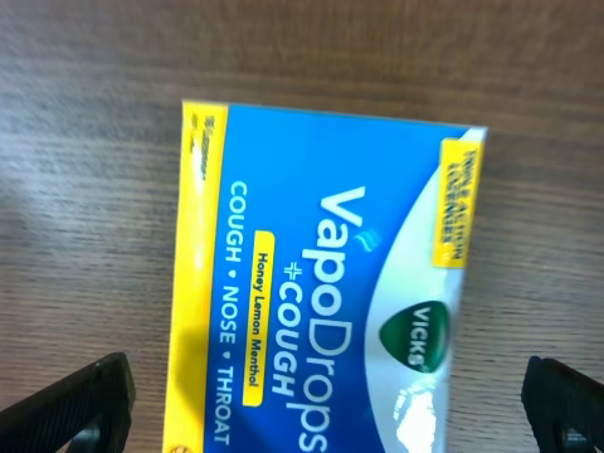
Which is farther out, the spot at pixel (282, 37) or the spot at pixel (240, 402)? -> It would be the spot at pixel (282, 37).
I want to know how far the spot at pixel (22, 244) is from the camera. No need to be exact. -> 149 mm from the camera.
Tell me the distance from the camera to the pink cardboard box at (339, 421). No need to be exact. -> I can't find the pink cardboard box in this picture.
